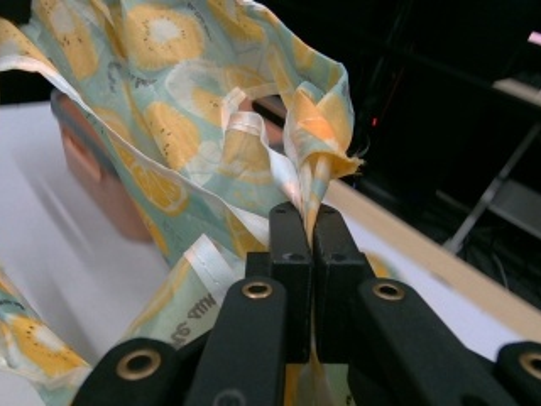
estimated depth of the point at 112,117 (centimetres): 17.7
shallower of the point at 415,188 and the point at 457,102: point at 457,102
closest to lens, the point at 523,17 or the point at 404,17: point at 523,17
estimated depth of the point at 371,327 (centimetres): 6.3
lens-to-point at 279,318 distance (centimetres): 6.2
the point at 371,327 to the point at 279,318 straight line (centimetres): 1.6
